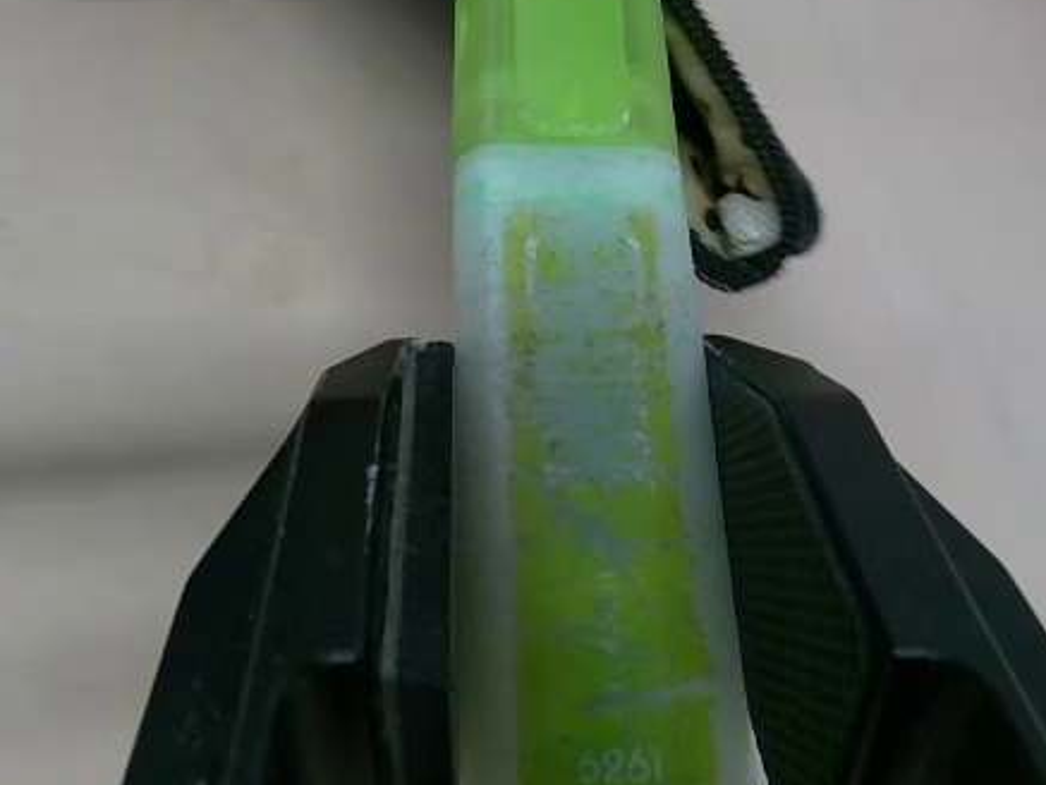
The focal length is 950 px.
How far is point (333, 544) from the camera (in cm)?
6.4
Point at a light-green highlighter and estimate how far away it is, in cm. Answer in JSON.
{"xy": [599, 690], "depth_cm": 7.7}
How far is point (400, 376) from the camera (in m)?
0.09
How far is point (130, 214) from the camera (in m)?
0.17
